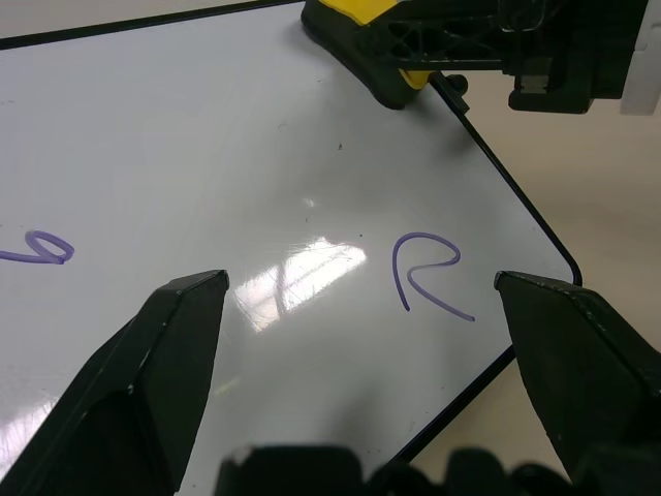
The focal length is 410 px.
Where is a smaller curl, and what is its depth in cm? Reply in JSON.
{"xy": [38, 249], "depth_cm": 12.4}
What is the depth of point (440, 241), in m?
0.173
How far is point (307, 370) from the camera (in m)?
0.135
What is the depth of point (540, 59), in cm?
12.9
